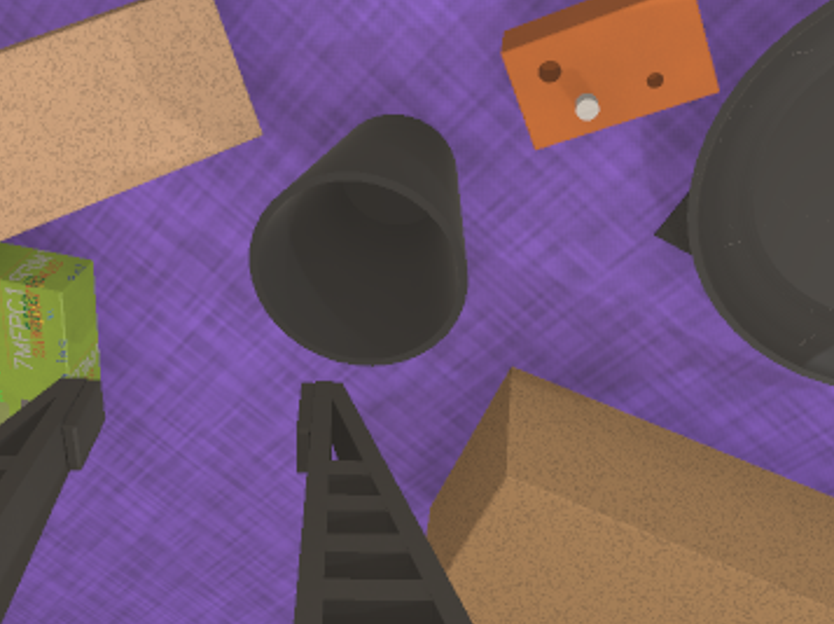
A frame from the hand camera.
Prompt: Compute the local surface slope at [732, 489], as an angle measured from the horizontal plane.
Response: 90 degrees

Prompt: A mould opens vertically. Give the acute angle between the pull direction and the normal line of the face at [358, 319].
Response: 82 degrees

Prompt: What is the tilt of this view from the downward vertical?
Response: 33 degrees

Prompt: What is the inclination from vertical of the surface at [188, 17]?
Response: 57 degrees

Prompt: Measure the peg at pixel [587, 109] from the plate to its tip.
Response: 0.3 in

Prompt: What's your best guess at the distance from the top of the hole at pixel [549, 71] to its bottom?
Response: 0.6 in

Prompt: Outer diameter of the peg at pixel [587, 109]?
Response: 0.3 in

